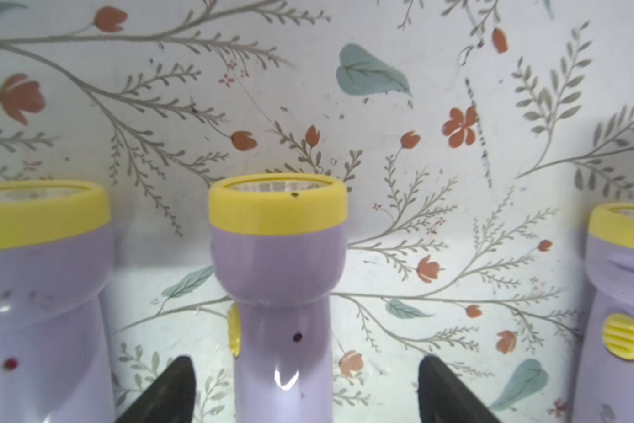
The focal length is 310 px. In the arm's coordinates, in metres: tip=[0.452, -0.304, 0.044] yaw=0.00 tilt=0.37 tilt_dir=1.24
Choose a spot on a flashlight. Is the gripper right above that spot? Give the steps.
Flashlight: at (10, 247)
Spot straight below the gripper: (311, 369)
Gap right in the picture ≈ -0.079 m
Gap up in the picture ≈ 0.041 m
Picture right, in the arm's axes = (cos(yaw), sin(yaw)) = (cos(0.00), sin(0.00)) = (1.000, 0.000)
Picture up, in the arm's axes = (-sin(yaw), cos(yaw)) = (0.000, 1.000)
Move = gap right * picture right + gap up * picture up = -0.079 * (1.000, 0.000) + 0.041 * (0.000, 1.000) = (-0.079, 0.041) m
New position = tip + move = (0.452, -0.304) + (-0.079, 0.041) = (0.373, -0.263) m
Distance to move = sqrt((-0.079)^2 + 0.041^2) = 0.089 m
Lined up (within 0.02 m)? 0.089 >= 0.02, so no
